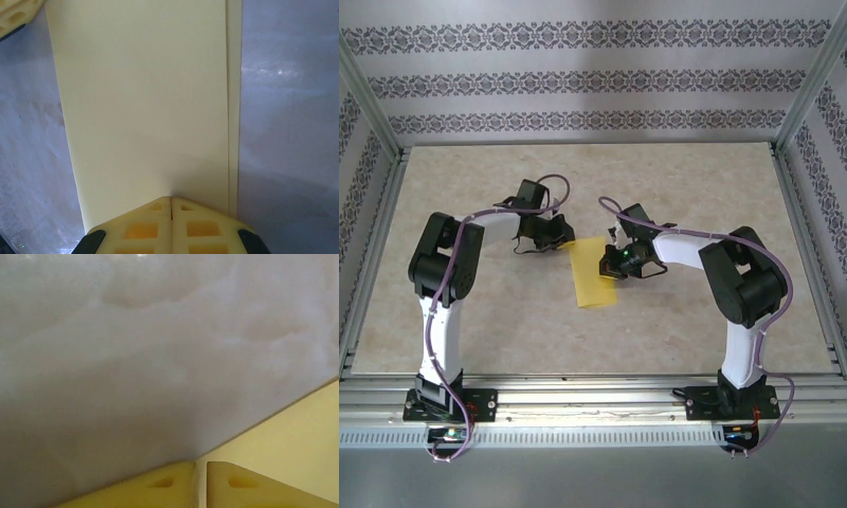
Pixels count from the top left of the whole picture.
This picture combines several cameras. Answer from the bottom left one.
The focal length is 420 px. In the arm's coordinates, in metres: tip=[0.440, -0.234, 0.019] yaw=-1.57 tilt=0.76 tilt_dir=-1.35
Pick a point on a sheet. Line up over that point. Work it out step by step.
Sheet: pixel (320, 432)
Spot straight below the gripper: (192, 476)
Error right in the image ≈ 0.053 m
Error up in the image ≈ -0.009 m, ignoring height (the point only appears above the landing spot because of the viewpoint)
Image right, in the arm's axes = (cos(yaw), sin(yaw)) = (cos(-1.57), sin(-1.57)) = (0.001, -1.000)
Image up, in the arm's axes = (-sin(yaw), cos(yaw)) = (1.000, 0.001)
Move = error right × image right + error up × image up = 0.053 × (0.001, -1.000) + (-0.009) × (1.000, 0.001) = (-0.009, -0.053) m
New position = tip + move = (0.440, -0.234) + (-0.009, -0.053) = (0.431, -0.287) m
Length of the move = √((-0.009)² + (-0.053)²) = 0.054 m
Lined up before the move (within 0.02 m)? 0.054 ≥ 0.02, so no
